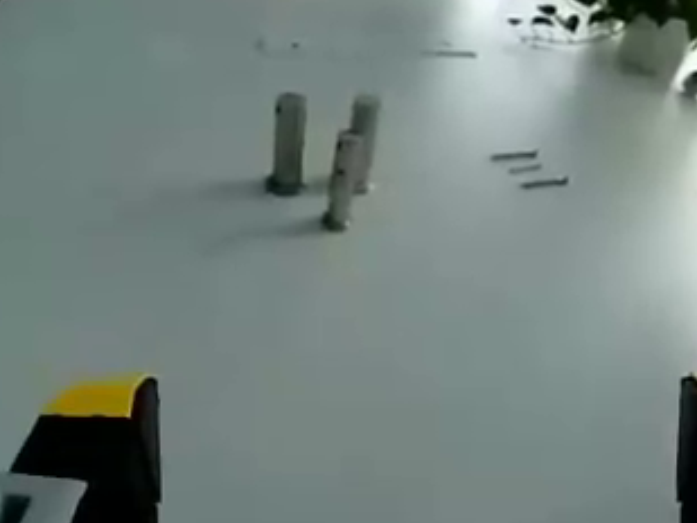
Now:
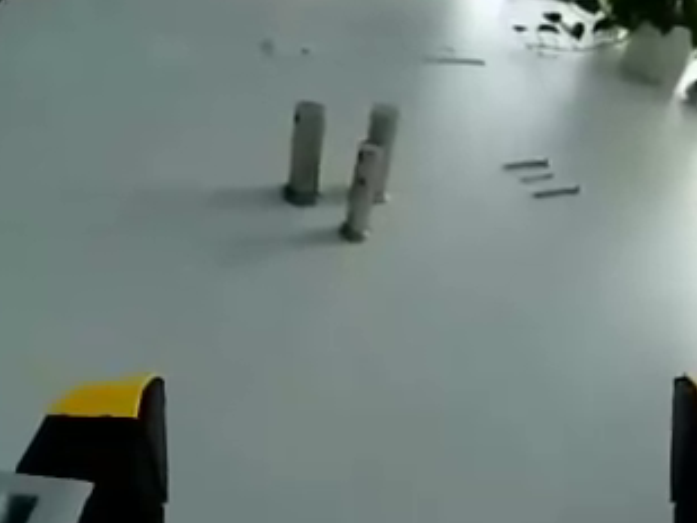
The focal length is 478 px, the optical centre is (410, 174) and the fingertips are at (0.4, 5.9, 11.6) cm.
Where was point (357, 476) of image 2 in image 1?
[339, 467]
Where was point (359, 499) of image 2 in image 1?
[341, 490]
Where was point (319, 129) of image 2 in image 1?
[300, 120]
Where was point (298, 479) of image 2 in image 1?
[281, 469]
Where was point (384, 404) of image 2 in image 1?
[366, 394]
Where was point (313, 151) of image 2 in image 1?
[295, 142]
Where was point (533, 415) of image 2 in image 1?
[521, 406]
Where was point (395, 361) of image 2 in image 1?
[378, 351]
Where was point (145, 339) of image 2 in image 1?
[134, 332]
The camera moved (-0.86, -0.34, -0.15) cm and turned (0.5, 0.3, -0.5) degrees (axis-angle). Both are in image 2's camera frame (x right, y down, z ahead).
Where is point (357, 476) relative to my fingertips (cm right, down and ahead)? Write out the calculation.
Match in image 1: (339, 467)
Lens distortion: too large to triangulate
Depth by eye: about 16.6 cm
Right of the camera: about -2.2 cm
Down from the camera: about 12.4 cm
From the fingertips = (right, down, depth) - fingertips = (-2.2, 12.4, 16.6) - (0.4, 5.9, 11.6) = (-2.6, 6.5, 5.0) cm
Between the fingers? no
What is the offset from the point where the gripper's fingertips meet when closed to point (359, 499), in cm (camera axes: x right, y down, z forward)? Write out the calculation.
Match in image 1: (341, 490)
Lens distortion: too large to triangulate
Depth by eye: about 15.7 cm
Right of the camera: about -2.0 cm
Down from the camera: about 12.9 cm
From the fingertips = (right, down, depth) - fingertips = (-2.0, 12.9, 15.7) - (0.4, 5.9, 11.6) = (-2.4, 7.0, 4.1) cm
Between the fingers? no
